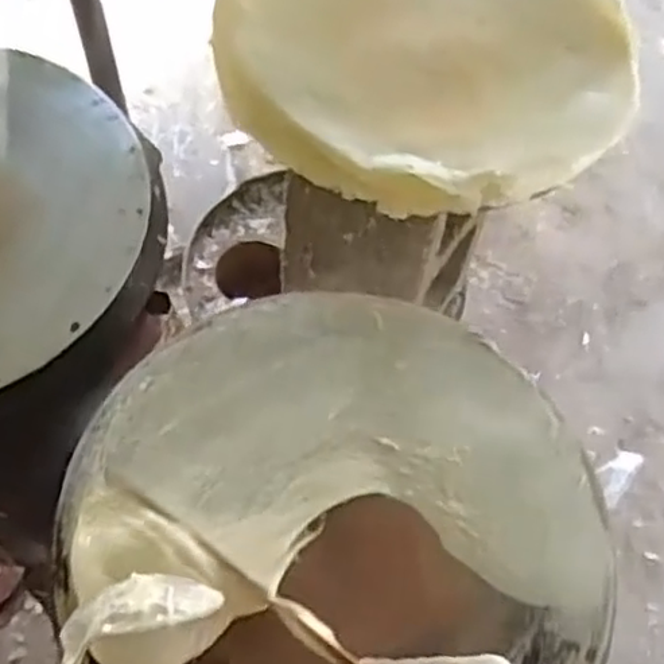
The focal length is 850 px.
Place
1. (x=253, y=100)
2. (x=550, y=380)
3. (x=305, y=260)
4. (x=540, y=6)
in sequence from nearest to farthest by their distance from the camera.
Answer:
1. (x=253, y=100)
2. (x=540, y=6)
3. (x=305, y=260)
4. (x=550, y=380)

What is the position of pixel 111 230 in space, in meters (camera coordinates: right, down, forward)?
(-0.190, -0.086, 0.739)

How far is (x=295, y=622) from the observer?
540 millimetres

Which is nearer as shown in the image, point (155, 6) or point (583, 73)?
point (583, 73)

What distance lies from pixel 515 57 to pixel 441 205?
0.635 feet

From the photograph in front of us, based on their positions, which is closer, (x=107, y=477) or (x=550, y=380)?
(x=107, y=477)

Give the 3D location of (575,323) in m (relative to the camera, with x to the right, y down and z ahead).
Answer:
(0.489, -0.015, 1.721)

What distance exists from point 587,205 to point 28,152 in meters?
1.432

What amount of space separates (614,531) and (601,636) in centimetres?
97.9

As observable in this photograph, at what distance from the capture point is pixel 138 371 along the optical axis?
2.174 feet

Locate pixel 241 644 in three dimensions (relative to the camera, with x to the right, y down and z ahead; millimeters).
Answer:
(-60, 208, 557)

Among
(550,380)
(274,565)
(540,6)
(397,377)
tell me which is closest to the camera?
(274,565)

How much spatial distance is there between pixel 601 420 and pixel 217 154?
989 mm

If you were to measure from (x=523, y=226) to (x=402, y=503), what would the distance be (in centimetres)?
133.5

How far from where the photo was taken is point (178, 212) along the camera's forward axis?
1.816 metres

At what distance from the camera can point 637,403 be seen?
1.644 m

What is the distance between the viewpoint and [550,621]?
58.5 cm

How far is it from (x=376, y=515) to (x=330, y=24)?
18.62 inches

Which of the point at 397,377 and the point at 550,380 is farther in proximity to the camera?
the point at 550,380

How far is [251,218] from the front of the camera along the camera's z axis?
1282mm

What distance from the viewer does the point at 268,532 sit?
592mm

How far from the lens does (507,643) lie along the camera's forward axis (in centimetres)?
57.7

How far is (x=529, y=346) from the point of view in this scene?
1706 millimetres
